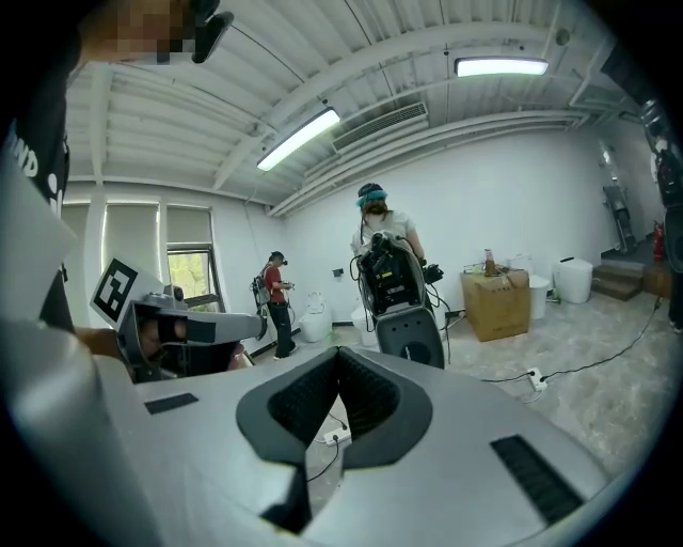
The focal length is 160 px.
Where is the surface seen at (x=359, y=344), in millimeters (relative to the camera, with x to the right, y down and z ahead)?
(231, 1011, 2097)

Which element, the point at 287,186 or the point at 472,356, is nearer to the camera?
the point at 472,356

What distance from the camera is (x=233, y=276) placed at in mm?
2288

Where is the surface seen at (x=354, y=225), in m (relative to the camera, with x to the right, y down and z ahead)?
(0.210, -0.757, 2.648)

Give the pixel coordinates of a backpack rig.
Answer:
(387, 268)

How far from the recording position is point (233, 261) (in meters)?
2.333

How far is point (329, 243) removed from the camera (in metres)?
2.906

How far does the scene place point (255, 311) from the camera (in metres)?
2.476

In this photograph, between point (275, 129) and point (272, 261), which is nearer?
point (275, 129)

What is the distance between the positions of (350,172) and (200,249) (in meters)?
2.607

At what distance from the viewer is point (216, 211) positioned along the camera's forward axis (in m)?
2.182

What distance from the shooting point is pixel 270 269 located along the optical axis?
2.171 m

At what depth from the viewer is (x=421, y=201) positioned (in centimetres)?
212.3

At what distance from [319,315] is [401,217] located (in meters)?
2.207

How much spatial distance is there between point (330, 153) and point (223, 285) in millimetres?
2632

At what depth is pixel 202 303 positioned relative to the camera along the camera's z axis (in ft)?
6.207

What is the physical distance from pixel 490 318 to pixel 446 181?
6.202ft

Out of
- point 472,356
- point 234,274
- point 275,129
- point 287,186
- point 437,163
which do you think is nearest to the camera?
point 472,356
